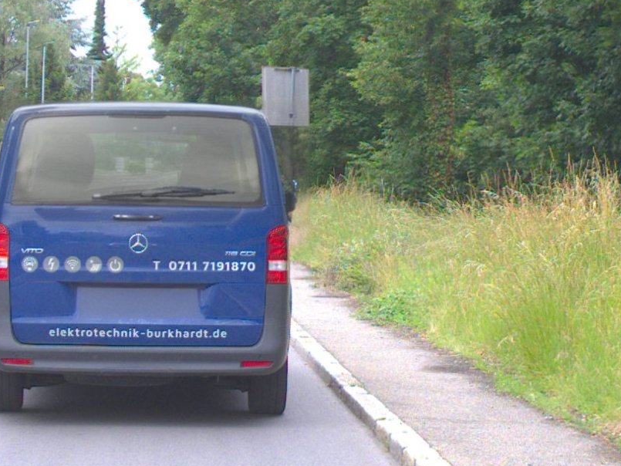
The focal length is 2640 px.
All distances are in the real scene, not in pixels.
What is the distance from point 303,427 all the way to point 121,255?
1.73 meters

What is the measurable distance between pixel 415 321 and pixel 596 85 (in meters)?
34.2

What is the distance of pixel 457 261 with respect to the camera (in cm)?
2786

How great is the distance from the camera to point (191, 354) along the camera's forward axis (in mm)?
15028

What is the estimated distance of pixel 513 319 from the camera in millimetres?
20772

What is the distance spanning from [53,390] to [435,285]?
10705 millimetres

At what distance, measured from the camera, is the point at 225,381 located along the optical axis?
15.0 metres

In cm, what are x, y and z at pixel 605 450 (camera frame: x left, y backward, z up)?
(-159, -1433, -116)

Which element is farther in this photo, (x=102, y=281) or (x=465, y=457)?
(x=102, y=281)

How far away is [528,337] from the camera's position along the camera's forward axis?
20.2m

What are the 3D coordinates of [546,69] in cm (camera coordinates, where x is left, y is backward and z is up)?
(-525, -5905, 362)

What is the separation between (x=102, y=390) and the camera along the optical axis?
15.3m

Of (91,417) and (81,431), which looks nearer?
(81,431)

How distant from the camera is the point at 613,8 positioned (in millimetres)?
53462

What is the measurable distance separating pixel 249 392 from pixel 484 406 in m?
1.85

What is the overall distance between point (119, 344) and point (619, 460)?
3008 mm

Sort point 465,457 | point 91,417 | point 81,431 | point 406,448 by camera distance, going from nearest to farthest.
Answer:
1. point 465,457
2. point 406,448
3. point 81,431
4. point 91,417

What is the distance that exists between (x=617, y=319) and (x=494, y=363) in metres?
1.56

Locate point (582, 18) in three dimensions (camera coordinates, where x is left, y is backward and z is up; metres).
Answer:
(-5.99, -58.66, 4.71)

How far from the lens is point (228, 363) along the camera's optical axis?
15013mm

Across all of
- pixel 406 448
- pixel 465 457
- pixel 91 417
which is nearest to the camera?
pixel 465 457

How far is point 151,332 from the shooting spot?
15.0 meters

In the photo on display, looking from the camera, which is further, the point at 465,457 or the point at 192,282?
the point at 192,282
